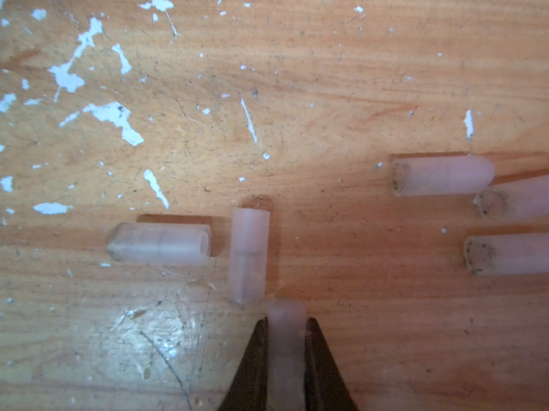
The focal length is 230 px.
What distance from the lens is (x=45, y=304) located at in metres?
0.106

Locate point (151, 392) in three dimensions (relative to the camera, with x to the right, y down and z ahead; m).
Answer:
(-0.051, 0.073, 0.101)

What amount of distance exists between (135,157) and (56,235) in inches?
1.83

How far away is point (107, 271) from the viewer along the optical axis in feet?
0.348

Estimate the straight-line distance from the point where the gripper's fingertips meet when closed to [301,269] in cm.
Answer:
2.4

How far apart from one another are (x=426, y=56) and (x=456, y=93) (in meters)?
0.022

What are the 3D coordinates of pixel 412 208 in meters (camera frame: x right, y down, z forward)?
(0.063, 0.001, 0.102)

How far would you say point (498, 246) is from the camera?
8.8 centimetres

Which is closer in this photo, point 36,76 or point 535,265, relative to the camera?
point 535,265

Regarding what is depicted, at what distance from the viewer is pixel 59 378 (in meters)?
0.103

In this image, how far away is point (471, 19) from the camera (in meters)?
0.107

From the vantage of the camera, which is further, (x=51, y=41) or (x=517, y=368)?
(x=51, y=41)

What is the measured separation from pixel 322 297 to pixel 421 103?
0.319 ft

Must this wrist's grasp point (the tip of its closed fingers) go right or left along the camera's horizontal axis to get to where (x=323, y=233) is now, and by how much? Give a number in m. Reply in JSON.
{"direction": "right", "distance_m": 0.018}

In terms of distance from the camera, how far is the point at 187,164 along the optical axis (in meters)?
0.108

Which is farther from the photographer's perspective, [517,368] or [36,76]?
[36,76]

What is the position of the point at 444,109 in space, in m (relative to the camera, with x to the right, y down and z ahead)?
(0.082, -0.043, 0.105)

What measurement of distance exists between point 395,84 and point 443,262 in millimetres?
81

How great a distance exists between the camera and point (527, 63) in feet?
0.343

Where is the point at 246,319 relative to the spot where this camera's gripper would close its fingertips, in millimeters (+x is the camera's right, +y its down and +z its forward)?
(-16, -2, 6)

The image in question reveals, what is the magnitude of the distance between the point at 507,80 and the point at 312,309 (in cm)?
13.9

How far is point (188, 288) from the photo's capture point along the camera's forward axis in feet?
0.340

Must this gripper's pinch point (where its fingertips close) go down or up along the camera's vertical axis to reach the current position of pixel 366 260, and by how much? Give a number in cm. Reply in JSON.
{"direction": "up", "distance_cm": 2.5}

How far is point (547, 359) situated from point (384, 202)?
92 mm

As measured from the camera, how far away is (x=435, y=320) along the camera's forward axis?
3.83 inches
